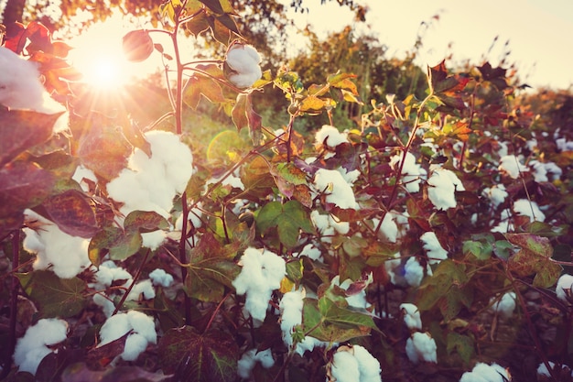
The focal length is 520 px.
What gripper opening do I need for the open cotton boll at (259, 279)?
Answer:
approx. 2.1 inches
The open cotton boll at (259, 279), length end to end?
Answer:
approx. 3.3 inches
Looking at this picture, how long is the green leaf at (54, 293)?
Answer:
approx. 3.7 inches
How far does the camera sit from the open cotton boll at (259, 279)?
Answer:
approx. 24.6 inches
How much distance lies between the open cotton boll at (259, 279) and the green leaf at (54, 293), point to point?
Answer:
approx. 10.1 inches
